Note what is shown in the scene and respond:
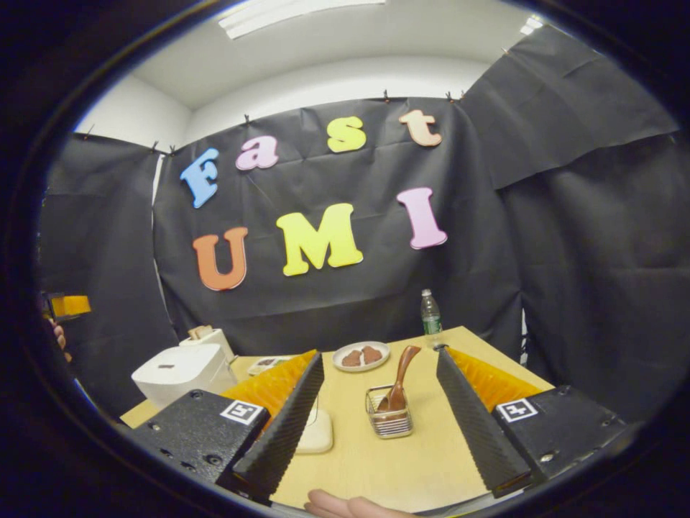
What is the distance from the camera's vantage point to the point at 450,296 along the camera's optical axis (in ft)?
3.053

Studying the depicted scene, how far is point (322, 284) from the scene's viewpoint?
3.166ft

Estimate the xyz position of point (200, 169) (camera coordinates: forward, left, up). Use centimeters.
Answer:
(98.6, 81.0, 55.0)

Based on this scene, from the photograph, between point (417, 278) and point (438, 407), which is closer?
point (438, 407)

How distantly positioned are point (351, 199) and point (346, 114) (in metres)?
0.562

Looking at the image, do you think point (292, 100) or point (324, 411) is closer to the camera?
point (324, 411)

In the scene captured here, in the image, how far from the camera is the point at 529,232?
29.66 inches

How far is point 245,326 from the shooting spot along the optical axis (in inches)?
37.08

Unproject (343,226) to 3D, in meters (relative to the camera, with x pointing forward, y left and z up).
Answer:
(0.980, 0.006, 0.159)

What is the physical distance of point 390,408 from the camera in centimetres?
32.7

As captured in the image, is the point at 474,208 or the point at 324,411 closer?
the point at 324,411

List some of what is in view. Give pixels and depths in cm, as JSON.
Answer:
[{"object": "bottle", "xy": [430, 317], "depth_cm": 66.8}, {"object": "plate", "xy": [361, 356], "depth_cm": 70.8}, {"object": "wooden spoon", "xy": [401, 375], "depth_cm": 36.4}, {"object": "chopstick holder", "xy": [389, 414], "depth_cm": 31.1}]

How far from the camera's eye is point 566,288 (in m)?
0.568

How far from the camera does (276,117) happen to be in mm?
990

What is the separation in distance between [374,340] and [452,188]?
0.853 metres

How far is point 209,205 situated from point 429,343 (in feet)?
3.922

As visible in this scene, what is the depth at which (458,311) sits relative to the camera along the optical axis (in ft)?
3.016

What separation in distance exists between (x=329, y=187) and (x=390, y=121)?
0.533m
